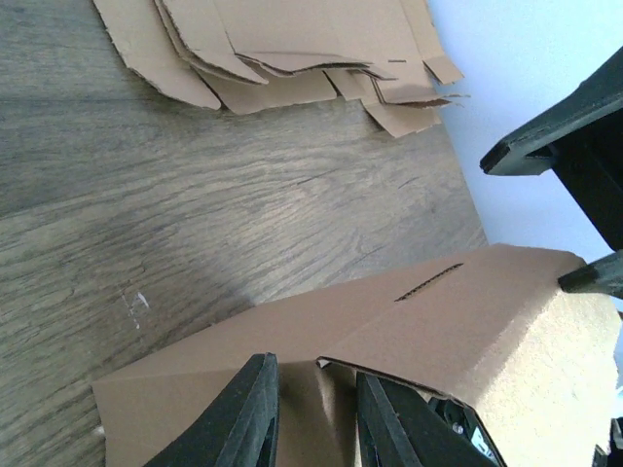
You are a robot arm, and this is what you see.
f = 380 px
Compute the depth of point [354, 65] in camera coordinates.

Roughly 42.7 cm.

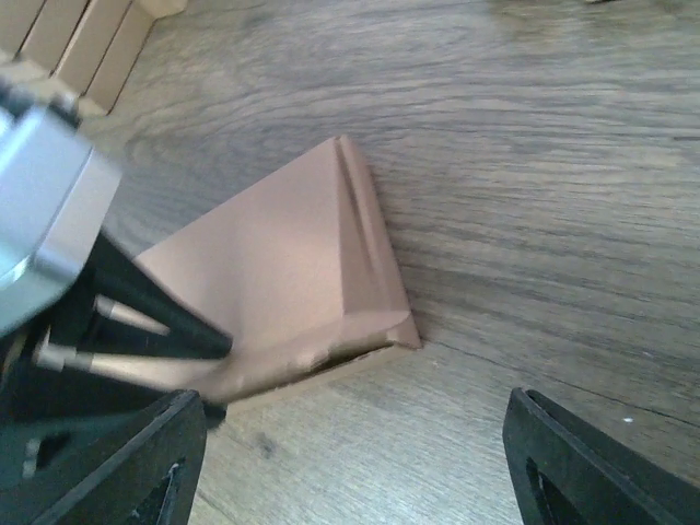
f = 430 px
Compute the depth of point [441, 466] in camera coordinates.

Roughly 20.1 cm.

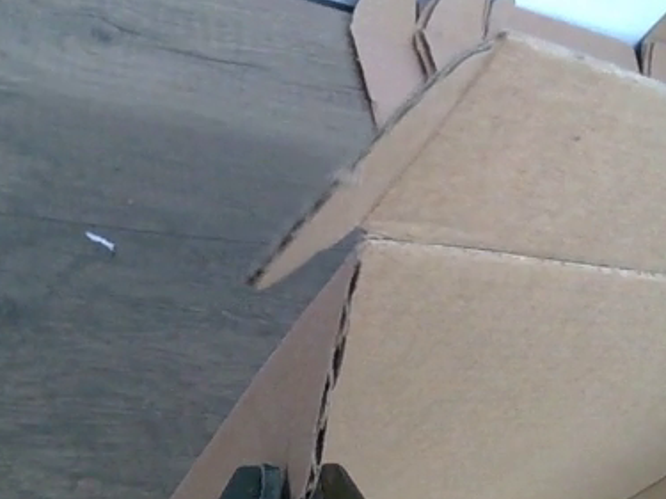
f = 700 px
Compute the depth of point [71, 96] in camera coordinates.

Roughly 35.8 cm.

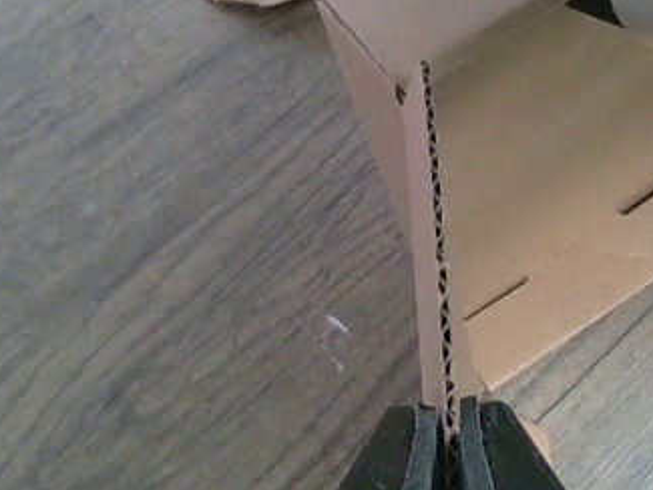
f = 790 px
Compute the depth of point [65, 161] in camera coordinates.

Roughly 37.8 cm.

